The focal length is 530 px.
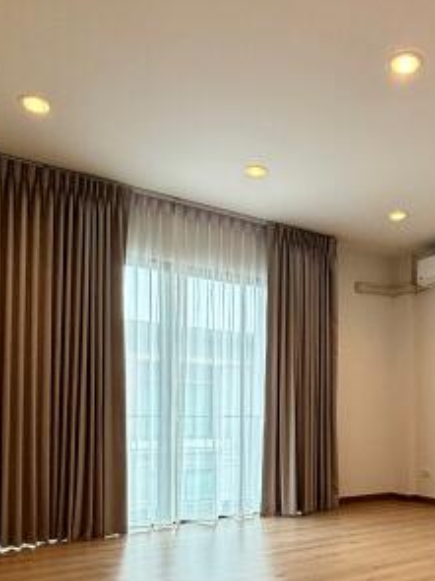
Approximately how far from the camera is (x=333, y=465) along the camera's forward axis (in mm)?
4690

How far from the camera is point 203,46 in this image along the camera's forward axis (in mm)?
2739

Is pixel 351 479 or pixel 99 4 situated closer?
pixel 99 4

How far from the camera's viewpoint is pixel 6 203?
4.05 m

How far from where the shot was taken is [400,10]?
236cm

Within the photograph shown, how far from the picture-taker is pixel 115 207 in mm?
4327

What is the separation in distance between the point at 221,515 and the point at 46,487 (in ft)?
4.71

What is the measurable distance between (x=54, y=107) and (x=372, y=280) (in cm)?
337

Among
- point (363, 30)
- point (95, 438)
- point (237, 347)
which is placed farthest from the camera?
point (237, 347)

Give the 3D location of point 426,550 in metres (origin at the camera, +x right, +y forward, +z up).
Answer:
(1.36, 3.02, -1.70)

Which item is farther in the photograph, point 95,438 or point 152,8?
point 95,438

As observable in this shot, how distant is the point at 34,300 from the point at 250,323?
1711 millimetres

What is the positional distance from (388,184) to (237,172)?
110 centimetres

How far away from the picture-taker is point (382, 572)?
8.57ft

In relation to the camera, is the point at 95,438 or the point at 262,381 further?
the point at 262,381

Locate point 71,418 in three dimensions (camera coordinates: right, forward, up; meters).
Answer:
(-0.99, 3.85, -0.94)

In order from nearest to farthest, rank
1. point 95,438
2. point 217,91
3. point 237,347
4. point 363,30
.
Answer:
point 363,30 < point 217,91 < point 95,438 < point 237,347

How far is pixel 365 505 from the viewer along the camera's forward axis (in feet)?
15.9

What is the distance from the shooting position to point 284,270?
4862mm

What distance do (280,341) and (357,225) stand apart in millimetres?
1255

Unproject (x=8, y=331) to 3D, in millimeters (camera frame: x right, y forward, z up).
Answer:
(-1316, 3813, -337)

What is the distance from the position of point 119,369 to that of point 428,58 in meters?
2.75

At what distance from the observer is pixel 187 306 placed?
14.7 ft
